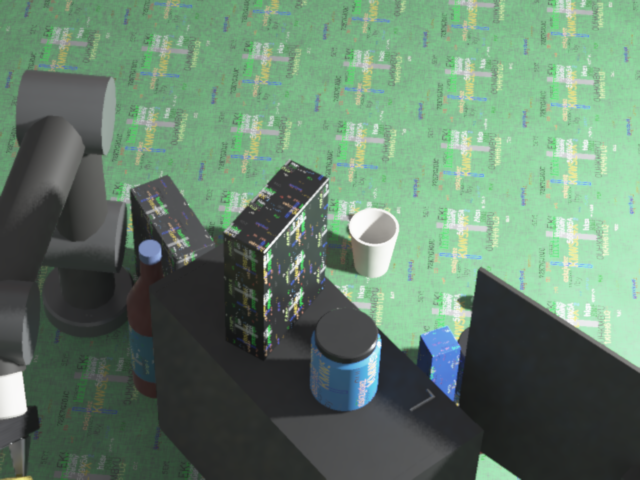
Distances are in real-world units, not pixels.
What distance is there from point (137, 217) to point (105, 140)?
0.273 meters

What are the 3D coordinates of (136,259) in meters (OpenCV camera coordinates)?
(-0.282, 0.030, 2.888)

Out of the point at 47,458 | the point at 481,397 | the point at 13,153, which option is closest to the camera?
the point at 481,397

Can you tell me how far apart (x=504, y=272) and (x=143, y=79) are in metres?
0.721

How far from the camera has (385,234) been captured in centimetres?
292.6

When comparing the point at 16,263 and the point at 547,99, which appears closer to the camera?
the point at 16,263

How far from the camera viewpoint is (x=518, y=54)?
3264mm

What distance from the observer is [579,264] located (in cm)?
296.1

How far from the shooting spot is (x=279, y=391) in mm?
2394

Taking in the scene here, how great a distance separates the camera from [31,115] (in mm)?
2499

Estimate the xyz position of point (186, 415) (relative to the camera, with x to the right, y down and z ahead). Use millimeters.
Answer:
(-186, 245, 2616)

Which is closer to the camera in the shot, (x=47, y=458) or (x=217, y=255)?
(x=217, y=255)

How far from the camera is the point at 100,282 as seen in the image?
2797 millimetres

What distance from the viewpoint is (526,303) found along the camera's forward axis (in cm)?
233.3

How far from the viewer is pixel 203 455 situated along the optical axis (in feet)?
8.662

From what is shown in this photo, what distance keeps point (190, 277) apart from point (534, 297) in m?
0.649

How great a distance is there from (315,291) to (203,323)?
15.4 cm
